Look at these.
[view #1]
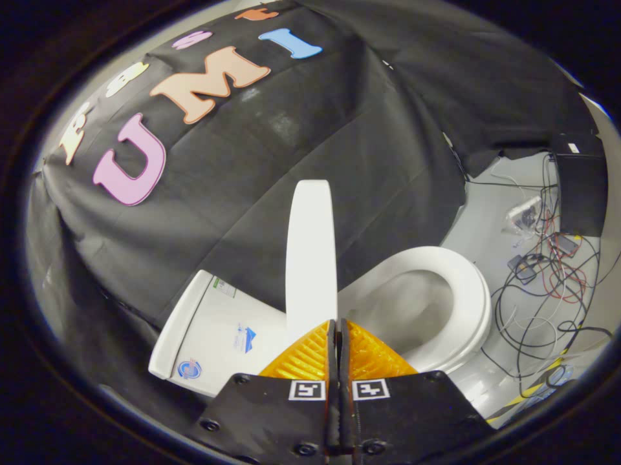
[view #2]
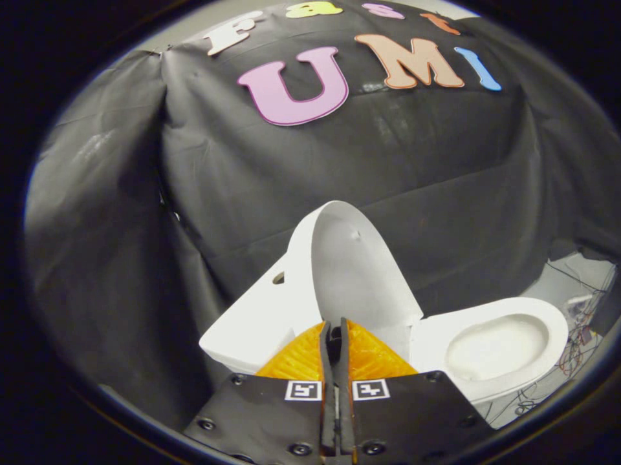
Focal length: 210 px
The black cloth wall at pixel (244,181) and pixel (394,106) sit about 0.501 m from each other.
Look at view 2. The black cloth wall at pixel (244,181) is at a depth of 0.572 m.
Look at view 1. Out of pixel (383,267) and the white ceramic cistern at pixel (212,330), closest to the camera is the white ceramic cistern at pixel (212,330).
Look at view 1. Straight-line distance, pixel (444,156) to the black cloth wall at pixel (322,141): 0.613 m.
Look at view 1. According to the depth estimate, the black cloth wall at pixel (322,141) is 0.685 m from the camera.
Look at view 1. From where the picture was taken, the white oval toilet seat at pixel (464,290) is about 0.259 m away.
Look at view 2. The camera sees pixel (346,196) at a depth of 0.584 m.
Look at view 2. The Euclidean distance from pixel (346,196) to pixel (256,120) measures 0.373 m.
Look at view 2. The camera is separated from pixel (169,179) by 0.557 m.
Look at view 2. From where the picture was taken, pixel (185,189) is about 0.568 m away.
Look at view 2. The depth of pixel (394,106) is 0.479 m.
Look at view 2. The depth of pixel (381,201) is 0.583 m.
